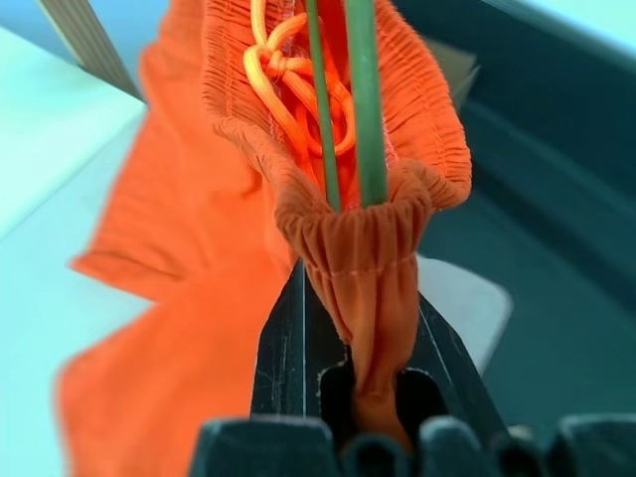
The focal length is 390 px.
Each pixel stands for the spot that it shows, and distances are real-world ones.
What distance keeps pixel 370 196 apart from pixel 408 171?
1.0cm

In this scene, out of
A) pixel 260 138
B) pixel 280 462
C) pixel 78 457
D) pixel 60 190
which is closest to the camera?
pixel 280 462

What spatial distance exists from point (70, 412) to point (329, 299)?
26.0 centimetres

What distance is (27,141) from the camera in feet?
1.456

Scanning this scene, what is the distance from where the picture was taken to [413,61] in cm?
11.4

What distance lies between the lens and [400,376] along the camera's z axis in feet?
0.200

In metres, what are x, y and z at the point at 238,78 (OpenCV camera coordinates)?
(-0.021, -0.046, 0.113)

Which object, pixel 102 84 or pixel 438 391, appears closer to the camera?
pixel 438 391

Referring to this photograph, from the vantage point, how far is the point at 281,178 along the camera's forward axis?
0.067 metres

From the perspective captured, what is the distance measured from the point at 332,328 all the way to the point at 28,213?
16.84 inches

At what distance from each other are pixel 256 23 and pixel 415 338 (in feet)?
0.343

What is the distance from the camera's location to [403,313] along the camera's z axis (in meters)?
0.061

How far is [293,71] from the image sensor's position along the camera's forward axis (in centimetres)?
12.2

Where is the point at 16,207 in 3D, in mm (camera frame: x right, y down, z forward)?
(-296, -30, 386)

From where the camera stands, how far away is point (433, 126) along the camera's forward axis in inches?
4.34

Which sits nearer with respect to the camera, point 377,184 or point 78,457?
point 377,184

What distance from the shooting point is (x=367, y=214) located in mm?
56
